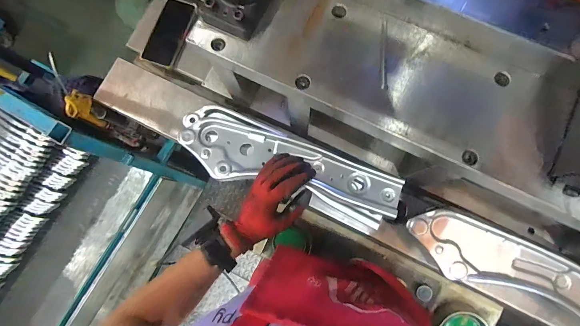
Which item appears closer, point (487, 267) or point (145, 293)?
point (145, 293)

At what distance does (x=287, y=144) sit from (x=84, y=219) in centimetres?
78.0

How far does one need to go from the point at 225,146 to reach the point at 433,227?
413 millimetres

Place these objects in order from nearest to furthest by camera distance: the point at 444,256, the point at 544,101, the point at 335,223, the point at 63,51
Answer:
the point at 544,101
the point at 444,256
the point at 335,223
the point at 63,51

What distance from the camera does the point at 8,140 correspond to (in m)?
0.761

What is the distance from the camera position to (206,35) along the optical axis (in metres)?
0.423

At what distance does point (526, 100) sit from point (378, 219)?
0.294 meters

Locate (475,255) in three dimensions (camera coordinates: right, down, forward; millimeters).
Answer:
(333, 166, 525)

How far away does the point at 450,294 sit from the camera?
0.577m

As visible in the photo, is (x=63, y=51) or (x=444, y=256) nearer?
(x=444, y=256)

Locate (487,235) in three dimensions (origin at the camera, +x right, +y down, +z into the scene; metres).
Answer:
(0.353, 0.130, 0.523)

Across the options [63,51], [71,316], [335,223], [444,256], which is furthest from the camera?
[63,51]

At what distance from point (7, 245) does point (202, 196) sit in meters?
0.717

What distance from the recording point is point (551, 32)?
1.148 ft

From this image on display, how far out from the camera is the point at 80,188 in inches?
37.08

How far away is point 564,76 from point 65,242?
1.250 metres

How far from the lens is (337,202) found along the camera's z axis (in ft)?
1.886

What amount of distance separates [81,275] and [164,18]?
0.800 m

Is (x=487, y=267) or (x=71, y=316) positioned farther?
(x=71, y=316)

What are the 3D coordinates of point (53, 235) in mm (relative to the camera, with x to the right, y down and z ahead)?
(-750, 231, 927)

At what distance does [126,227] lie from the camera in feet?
3.053

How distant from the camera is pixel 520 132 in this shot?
1.303 feet

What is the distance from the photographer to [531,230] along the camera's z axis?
1.776 feet
